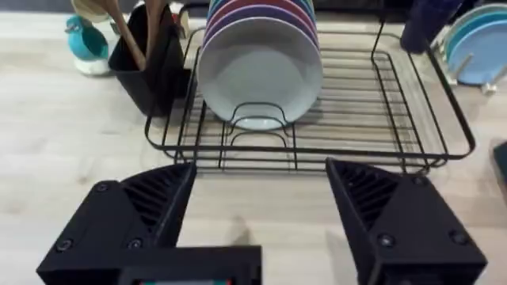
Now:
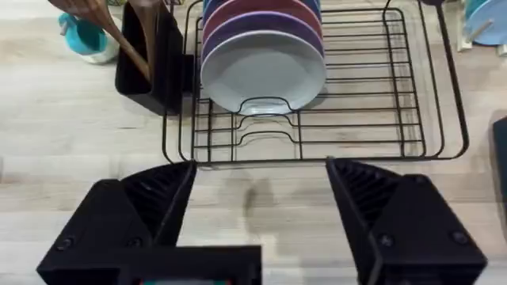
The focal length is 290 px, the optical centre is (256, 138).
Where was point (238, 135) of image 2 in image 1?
[228, 141]
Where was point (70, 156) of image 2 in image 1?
[38, 156]
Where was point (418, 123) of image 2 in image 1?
[417, 141]
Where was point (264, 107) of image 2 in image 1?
[258, 119]
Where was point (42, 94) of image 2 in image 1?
[27, 98]
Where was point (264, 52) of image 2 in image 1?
[262, 49]
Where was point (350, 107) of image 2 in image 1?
[346, 125]
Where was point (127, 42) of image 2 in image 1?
[129, 31]
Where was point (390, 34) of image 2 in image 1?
[379, 69]
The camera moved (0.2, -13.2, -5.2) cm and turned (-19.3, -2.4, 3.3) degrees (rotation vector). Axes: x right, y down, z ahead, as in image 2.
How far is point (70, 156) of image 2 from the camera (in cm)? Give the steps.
In image 1: (38, 156)
Lens distortion: small
Corrected for the turn = (38, 156) rotated by (19.3, 2.4, -3.3) degrees = (49, 70)
Parallax in y = 70 - 156 = -86 px
Pixels from centre = 70 - 138 = -68 px
Depth = (focal length · move down - pixels from centre · move ahead) / parallax = (290 · (-13.2) - (-68) · (-5.2)) / (-86) = (-3828 - 353.6) / (-86) = -4181.6 / (-86) = 48.6 cm
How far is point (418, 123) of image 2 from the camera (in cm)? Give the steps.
In image 1: (417, 141)
Lens distortion: small
Corrected for the turn = (417, 141) rotated by (19.3, 2.4, -3.3) degrees = (441, 28)
Parallax in y = 28 - 123 = -95 px
Pixels from centre = 28 - 138 = -110 px
Depth = (focal length · move down - pixels from centre · move ahead) / parallax = (290 · (-13.2) - (-110) · (-5.2)) / (-95) = (-3828 - 572) / (-95) = -4400 / (-95) = 46.3 cm
